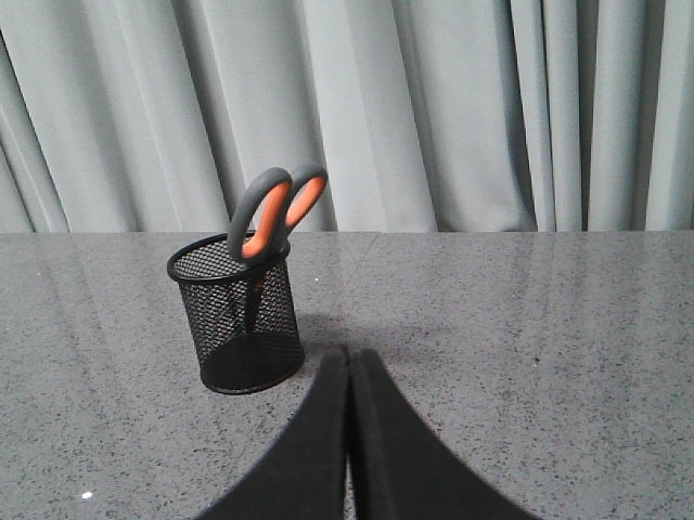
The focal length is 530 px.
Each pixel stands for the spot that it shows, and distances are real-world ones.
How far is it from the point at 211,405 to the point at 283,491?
0.340 m

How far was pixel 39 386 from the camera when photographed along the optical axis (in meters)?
0.432

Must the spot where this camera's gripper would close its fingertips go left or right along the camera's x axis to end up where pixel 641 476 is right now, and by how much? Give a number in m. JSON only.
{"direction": "right", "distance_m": 0.154}

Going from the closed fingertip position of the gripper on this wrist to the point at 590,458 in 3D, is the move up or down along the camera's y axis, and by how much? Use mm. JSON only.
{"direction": "down", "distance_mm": 86}

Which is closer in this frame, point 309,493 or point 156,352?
point 309,493

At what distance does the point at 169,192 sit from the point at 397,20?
376 millimetres

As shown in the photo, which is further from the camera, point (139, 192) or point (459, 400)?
point (139, 192)

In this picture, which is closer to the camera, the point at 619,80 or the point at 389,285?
the point at 389,285

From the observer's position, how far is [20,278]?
2.149 feet

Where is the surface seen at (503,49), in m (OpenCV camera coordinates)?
(0.166, -0.217, 0.582)

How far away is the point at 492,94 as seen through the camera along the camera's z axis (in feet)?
1.978

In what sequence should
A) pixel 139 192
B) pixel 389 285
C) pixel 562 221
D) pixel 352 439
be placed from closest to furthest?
1. pixel 352 439
2. pixel 389 285
3. pixel 562 221
4. pixel 139 192

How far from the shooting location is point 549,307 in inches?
17.96

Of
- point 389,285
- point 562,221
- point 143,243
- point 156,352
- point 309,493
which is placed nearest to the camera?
point 309,493

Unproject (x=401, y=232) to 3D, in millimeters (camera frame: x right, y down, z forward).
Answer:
(63, -20, 660)

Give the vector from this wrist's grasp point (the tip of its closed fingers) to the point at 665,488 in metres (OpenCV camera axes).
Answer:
(0.162, 0.092, 0.160)

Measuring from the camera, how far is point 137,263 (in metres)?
0.654

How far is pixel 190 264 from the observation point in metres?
0.410

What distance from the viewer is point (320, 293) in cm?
53.0

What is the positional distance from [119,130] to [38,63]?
129mm

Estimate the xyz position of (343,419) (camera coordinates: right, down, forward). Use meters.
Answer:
(-0.001, 0.027, 0.085)

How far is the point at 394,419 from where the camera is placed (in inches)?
3.30

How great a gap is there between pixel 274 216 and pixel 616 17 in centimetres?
43.3

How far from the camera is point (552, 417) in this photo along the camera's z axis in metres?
0.333

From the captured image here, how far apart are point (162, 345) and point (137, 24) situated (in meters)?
0.403

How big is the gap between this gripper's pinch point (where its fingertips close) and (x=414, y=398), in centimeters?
26.1

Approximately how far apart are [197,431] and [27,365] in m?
0.206
